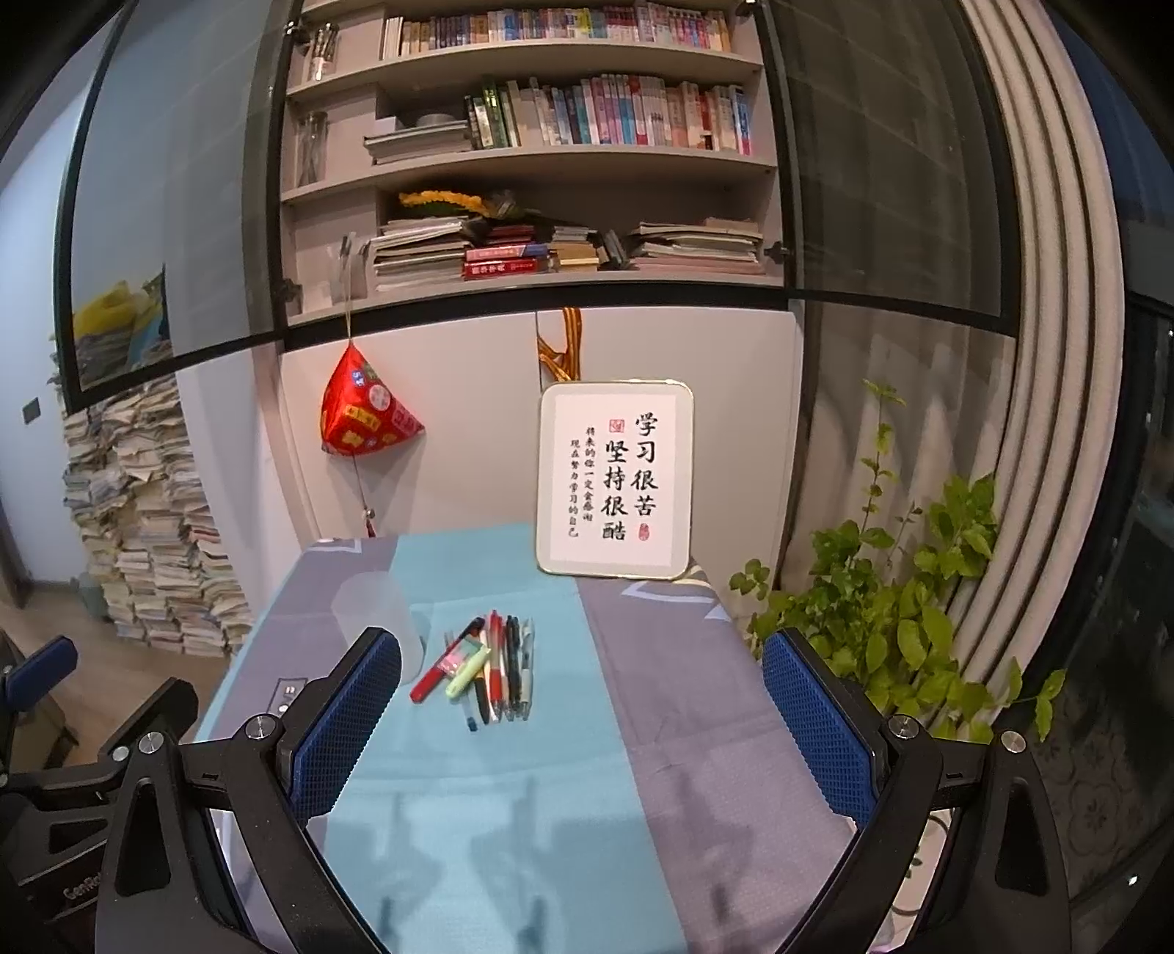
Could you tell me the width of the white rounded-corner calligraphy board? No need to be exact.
19 cm
